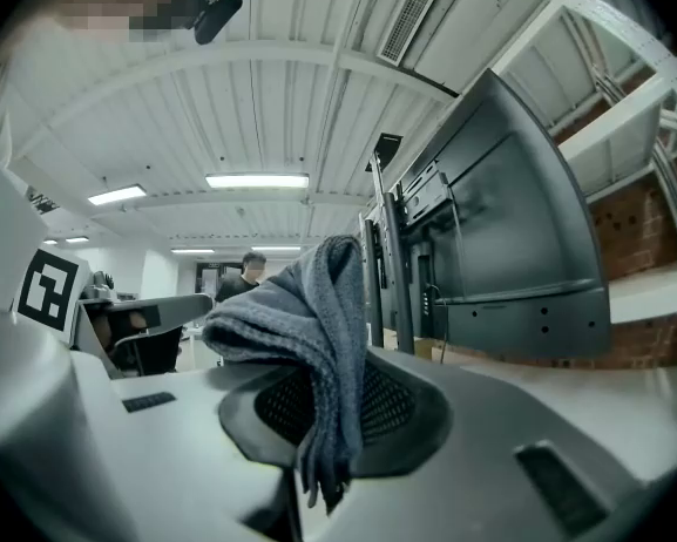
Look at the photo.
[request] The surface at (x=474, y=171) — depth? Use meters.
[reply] 0.338m, roughly.
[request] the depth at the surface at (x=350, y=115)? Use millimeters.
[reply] Its depth is about 1387mm.
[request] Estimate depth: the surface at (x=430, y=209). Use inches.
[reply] Roughly 16.1in.
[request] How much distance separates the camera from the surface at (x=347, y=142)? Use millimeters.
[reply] It's 1742mm away.
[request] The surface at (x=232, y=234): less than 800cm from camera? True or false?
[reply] true
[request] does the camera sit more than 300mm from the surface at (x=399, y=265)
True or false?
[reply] true
